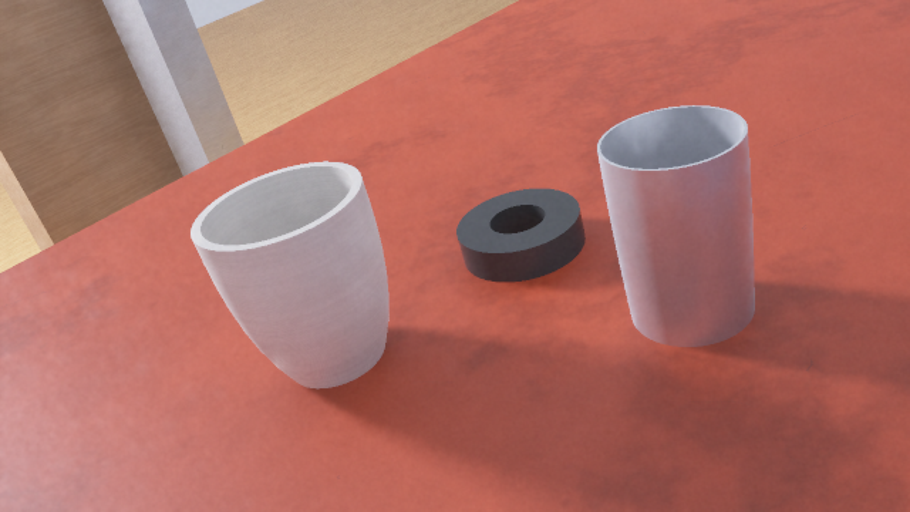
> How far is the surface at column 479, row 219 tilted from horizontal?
0°
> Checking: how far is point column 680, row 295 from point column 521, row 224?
5.9 inches
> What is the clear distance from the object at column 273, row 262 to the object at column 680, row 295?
4.2 inches
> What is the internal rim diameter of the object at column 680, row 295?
2.3 inches
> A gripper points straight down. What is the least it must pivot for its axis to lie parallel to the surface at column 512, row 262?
0°
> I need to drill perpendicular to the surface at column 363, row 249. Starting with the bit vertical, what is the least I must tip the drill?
88°
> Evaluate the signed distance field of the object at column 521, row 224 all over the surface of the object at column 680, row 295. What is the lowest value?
2.1 inches
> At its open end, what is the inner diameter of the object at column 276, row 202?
2.9 inches
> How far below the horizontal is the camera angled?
29°
